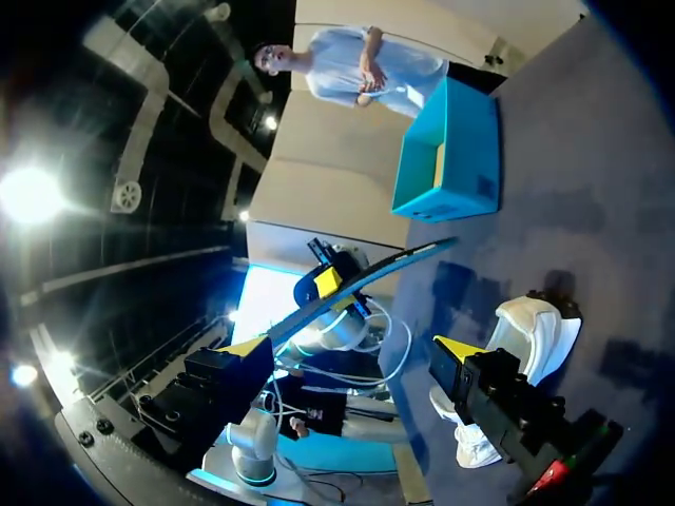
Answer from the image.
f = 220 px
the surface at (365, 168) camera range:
1.99 meters.
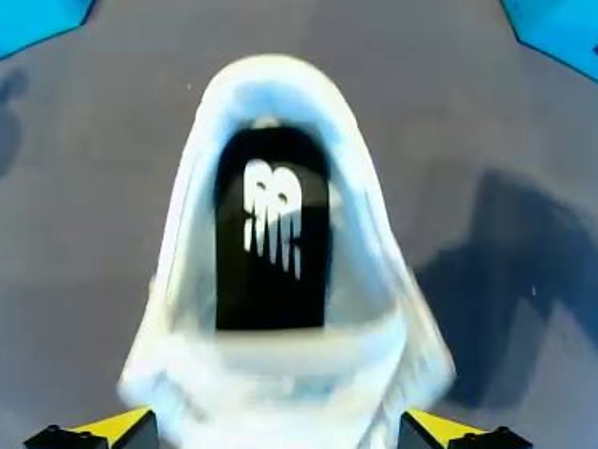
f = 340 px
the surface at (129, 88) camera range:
0.22 meters.
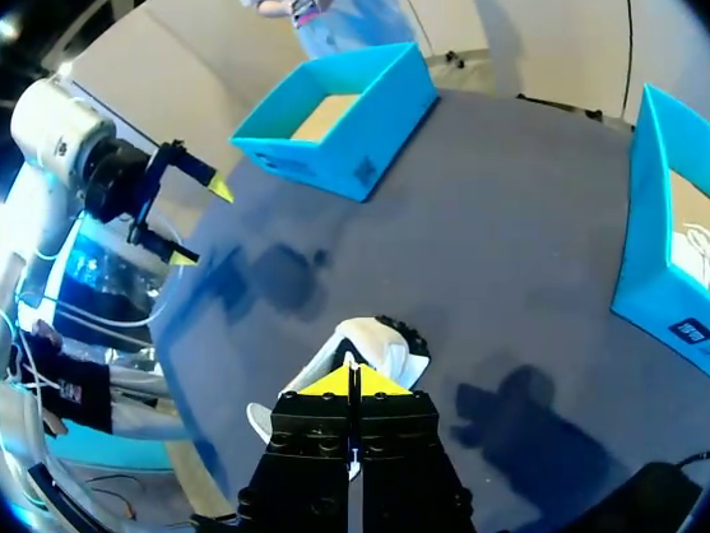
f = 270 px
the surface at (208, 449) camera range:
0.41 meters.
